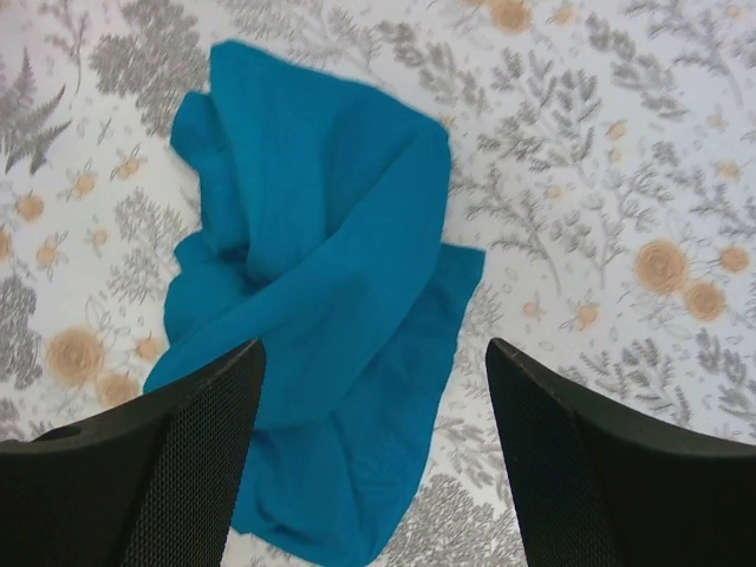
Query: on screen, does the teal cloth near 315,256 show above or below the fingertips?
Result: Above.
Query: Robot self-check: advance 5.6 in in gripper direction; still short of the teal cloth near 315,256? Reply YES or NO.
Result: NO.
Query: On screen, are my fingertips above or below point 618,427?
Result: Above.
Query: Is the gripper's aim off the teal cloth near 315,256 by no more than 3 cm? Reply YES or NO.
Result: NO.
